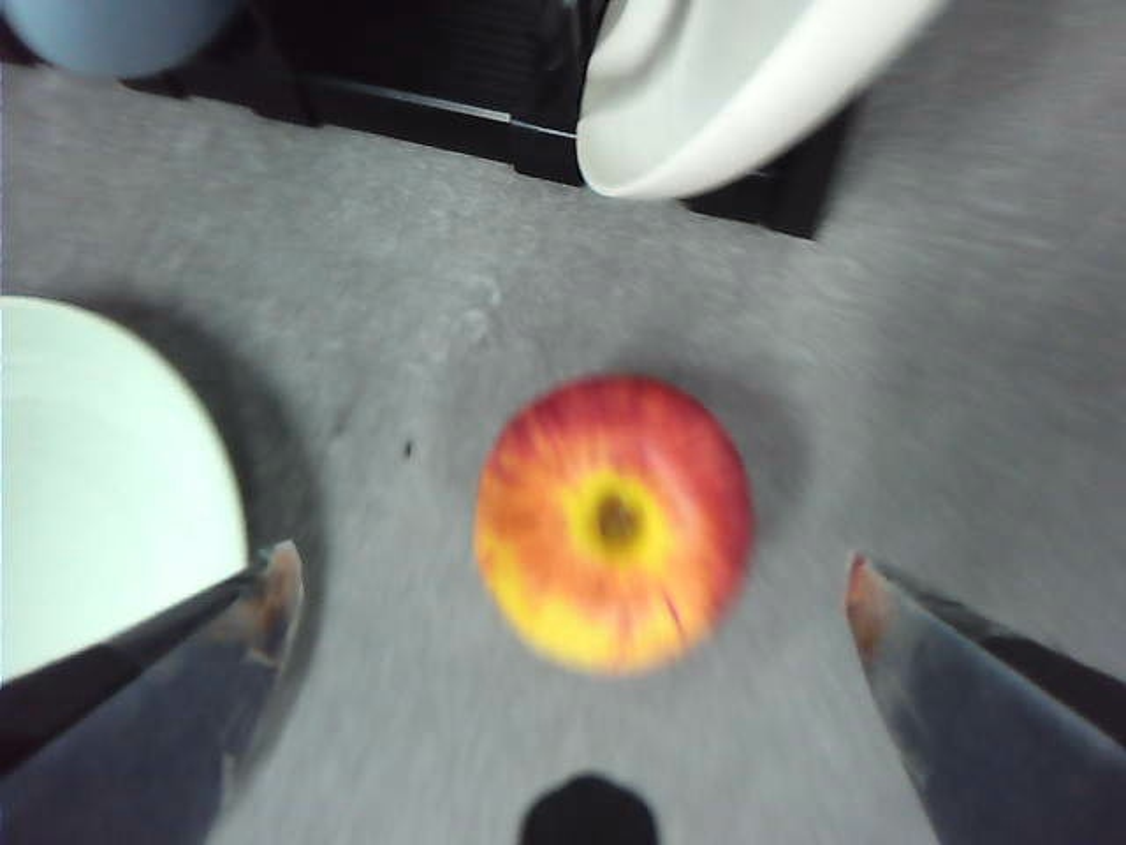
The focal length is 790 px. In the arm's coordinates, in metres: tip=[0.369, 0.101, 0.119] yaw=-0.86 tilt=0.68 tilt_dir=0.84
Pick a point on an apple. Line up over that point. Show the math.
Apple: at (614, 523)
Where the gripper would land: (594, 595)
Gap right in the image: about 0.004 m
Gap up in the image: about 0.016 m
Image right, in the arm's axes = (cos(yaw), sin(yaw)) = (cos(-0.86), sin(-0.86)) = (0.652, -0.758)
Image up, in the arm's axes = (-sin(yaw), cos(yaw)) = (0.758, 0.652)
Move = gap right * image right + gap up * image up = 0.004 * (0.652, -0.758) + 0.016 * (0.758, 0.652) = (0.015, 0.007) m
Goal = tip + move = (0.369, 0.101) + (0.015, 0.007) = (0.384, 0.108) m
Distance to move = sqrt(0.015^2 + 0.007^2) = 0.017 m
Already lined up (within 0.02 m)? 0.017 < 0.02, so yes
